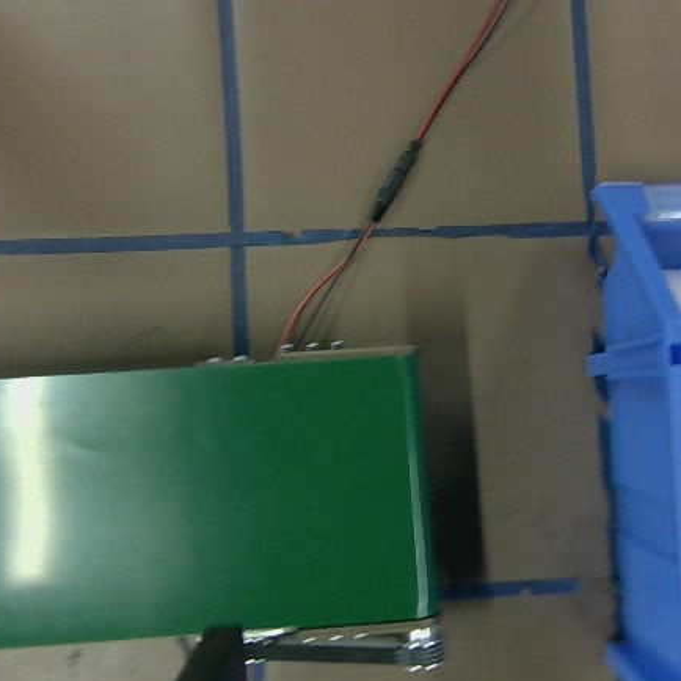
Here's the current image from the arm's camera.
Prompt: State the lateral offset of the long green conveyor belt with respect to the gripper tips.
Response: About 15 centimeters left.

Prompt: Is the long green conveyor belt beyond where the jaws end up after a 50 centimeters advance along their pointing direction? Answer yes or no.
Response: No

